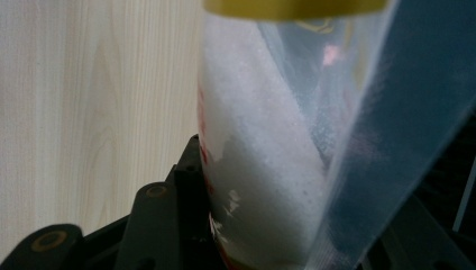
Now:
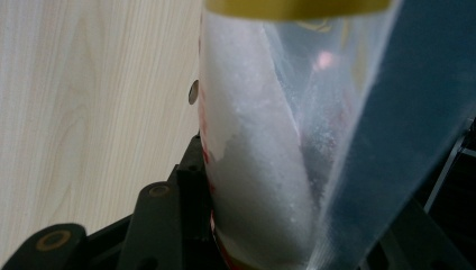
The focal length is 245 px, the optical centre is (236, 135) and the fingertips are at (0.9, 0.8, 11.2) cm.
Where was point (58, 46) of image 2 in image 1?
[82, 74]
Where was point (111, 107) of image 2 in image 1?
[134, 126]
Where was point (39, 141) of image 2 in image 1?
[74, 165]
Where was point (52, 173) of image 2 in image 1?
[88, 195]
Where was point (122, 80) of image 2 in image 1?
[141, 99]
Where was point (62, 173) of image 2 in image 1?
[97, 194]
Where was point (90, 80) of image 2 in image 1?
[112, 102]
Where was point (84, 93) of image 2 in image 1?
[108, 115]
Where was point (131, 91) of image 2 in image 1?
[150, 109]
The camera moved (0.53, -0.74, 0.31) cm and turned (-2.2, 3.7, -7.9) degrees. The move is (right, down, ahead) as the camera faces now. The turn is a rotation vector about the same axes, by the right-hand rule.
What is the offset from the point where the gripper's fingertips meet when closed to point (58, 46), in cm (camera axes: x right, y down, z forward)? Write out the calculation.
In image 1: (82, 74)
Lens distortion: small
Without the rotation = (82, 74) rotated by (2.2, -3.7, 7.9) degrees = (68, 38)
Parallax in x = 68 − 58 = 10 px
Pixels from centre = 68 − 236 = -168 px
Depth = (focal length × move right − pixels from centre × move ahead) ÷ parallax = (245 × 0.53 − (-168) × 0.31) ÷ 10 = (129.85 − (-52.08)) ÷ 10 = 181.93 ÷ 10 = 18.2 cm
Right of the camera ≈ -13.4 cm
Down from the camera ≈ -6.7 cm
From the fingertips = (right, down, depth) − fingertips = (-13.4, -6.7, 18.2) − (0.9, 0.8, 11.2) = (-14.3, -7.5, 7.0) cm
Between the fingers? no
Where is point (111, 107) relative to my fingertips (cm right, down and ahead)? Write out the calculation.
In image 1: (134, 126)
Lens distortion: small
Without the rotation = (134, 126) rotated by (2.2, -3.7, 7.9) degrees = (118, 101)
Parallax in x = 118 − 111 = 7 px, too small to triangulate
Depth ≈ 26.5 cm
Right of the camera ≈ -13.7 cm
Down from the camera ≈ -3.1 cm
From the fingertips = (right, down, depth) − fingertips = (-13.7, -3.1, 26.5) − (0.9, 0.8, 11.2) = (-14.6, -3.9, 15.3) cm
Between the fingers? no
